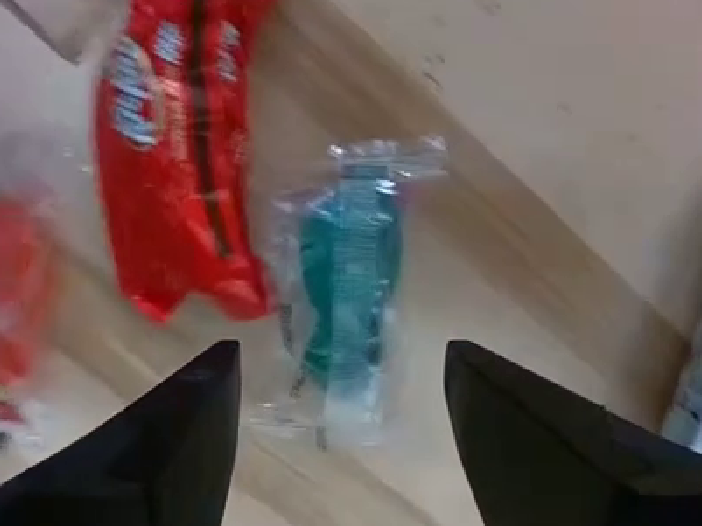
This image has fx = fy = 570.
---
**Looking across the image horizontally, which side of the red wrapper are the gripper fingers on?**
right

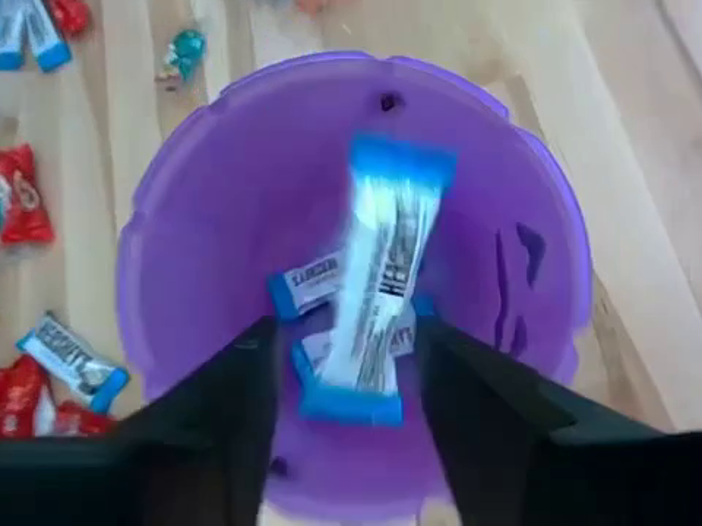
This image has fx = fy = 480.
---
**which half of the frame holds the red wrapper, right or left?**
left

